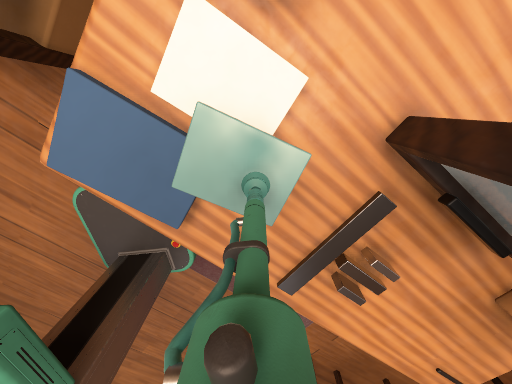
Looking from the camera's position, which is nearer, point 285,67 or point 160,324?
point 285,67

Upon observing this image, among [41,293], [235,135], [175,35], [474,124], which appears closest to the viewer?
[235,135]

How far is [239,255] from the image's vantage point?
0.382 ft

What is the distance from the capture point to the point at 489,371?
2.175 feet

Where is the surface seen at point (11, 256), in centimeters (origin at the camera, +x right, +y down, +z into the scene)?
(-171.8, 45.3, 143.0)

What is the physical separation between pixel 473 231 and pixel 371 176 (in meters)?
0.186

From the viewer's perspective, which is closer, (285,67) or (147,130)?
(285,67)

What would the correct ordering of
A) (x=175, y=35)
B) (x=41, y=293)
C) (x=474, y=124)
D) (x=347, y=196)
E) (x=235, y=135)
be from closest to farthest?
(x=235, y=135)
(x=474, y=124)
(x=175, y=35)
(x=347, y=196)
(x=41, y=293)

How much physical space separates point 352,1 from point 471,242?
22.01 inches

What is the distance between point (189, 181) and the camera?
0.232m

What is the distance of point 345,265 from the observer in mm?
463

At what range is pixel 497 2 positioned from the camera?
30.3 cm

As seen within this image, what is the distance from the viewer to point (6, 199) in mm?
1255

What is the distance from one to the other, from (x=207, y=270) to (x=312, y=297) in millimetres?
1047

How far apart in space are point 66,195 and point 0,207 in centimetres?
45.9

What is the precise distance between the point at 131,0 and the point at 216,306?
443 mm

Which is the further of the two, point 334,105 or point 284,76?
point 334,105

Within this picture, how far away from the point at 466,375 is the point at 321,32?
1102mm

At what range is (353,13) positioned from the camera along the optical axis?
0.310 metres

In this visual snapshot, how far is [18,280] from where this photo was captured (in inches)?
59.77

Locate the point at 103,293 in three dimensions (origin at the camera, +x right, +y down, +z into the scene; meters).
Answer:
(-0.611, 0.407, 0.815)

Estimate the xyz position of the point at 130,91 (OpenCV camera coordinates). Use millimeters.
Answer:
(-220, -176, 357)

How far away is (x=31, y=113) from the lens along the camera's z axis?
1.057 meters
